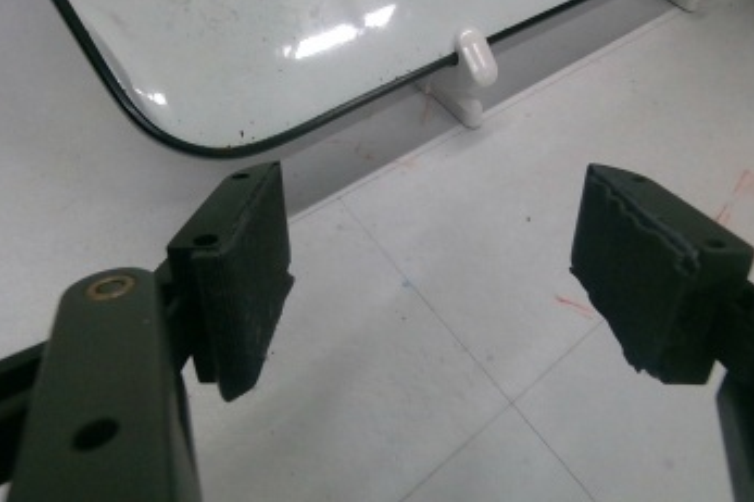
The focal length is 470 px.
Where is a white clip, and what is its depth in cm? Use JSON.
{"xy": [453, 83], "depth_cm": 19.1}
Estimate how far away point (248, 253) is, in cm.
8.5
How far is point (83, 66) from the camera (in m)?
0.203
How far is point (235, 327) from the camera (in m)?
0.081
